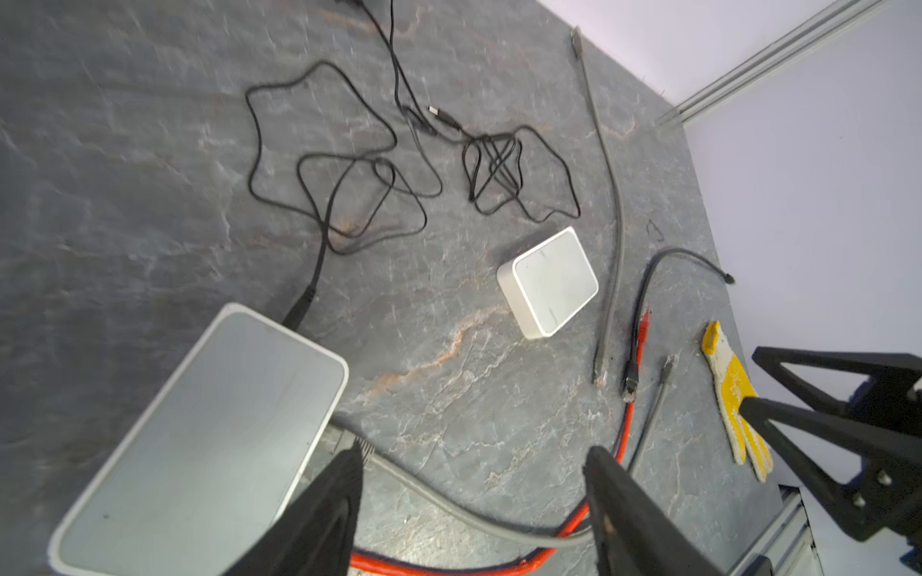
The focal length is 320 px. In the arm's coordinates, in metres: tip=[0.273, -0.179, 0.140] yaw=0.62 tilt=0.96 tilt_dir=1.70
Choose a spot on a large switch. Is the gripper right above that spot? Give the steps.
Large switch: pixel (200, 438)
Going straight down, the gripper lands at: (344, 438)
Offset right in the image: about -0.069 m
Offset up in the image: about 0.005 m
Image right, in the arm's axes = (cos(yaw), sin(yaw)) = (cos(0.62), sin(0.62)) = (0.814, 0.581)
Image up, in the arm's axes = (-sin(yaw), cos(yaw)) = (-0.581, 0.814)
Move = offset right * image right + offset up * image up = -0.069 * (0.814, 0.581) + 0.005 * (-0.581, 0.814) = (-0.059, -0.036) m
New position = tip + move = (0.273, -0.179) + (-0.059, -0.036) = (0.214, -0.215) m
Distance to move = sqrt((-0.059)^2 + (-0.036)^2) = 0.069 m
Lined up (within 0.02 m)? 0.069 >= 0.02, so no
